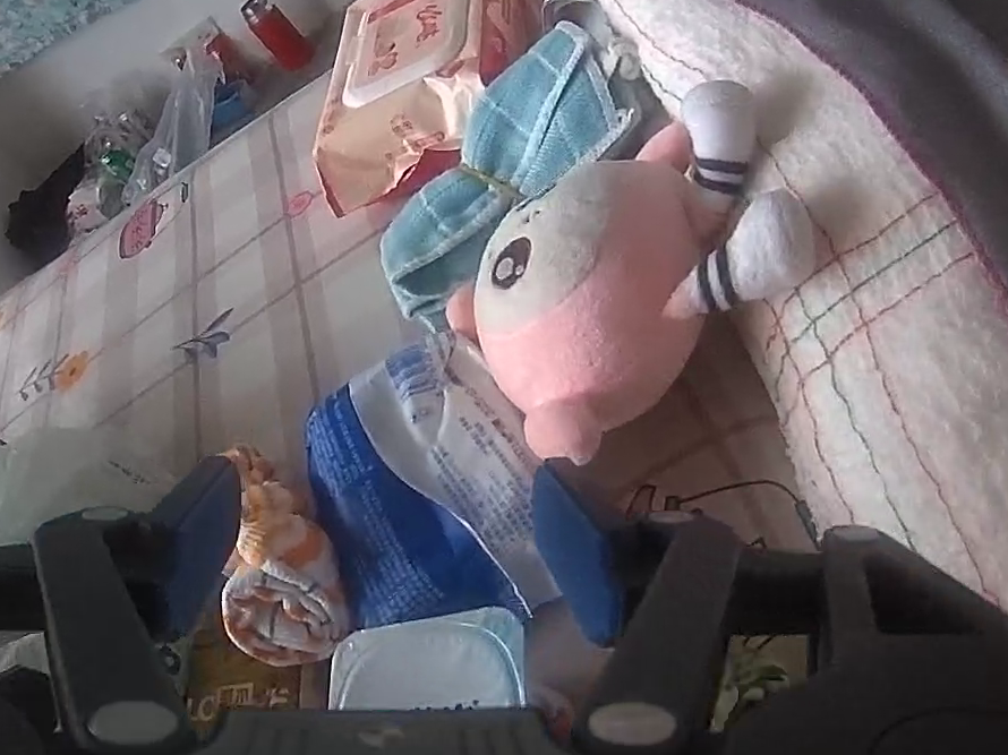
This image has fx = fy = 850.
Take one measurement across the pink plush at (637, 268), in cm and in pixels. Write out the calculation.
True span ≈ 6.9 cm
Endpoints: (572, 172), (692, 349)
Span in pixels = √((692 − 572)² + (349 − 172)²) = 214 px
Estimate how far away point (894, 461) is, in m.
0.187
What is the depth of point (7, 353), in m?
0.688
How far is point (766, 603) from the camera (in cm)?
7.9
